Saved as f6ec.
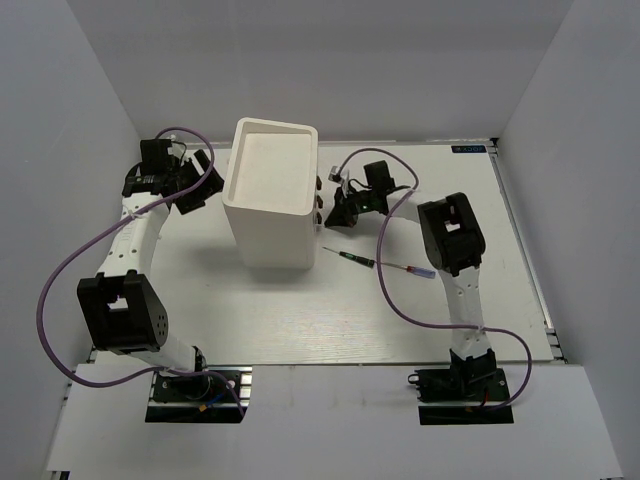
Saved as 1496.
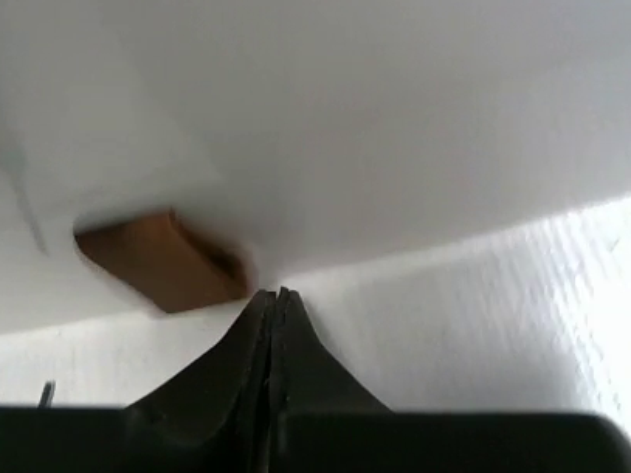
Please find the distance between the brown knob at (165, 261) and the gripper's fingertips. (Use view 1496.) The separation between the fingertips and the brown knob at (165, 261) measures 4.1 cm.
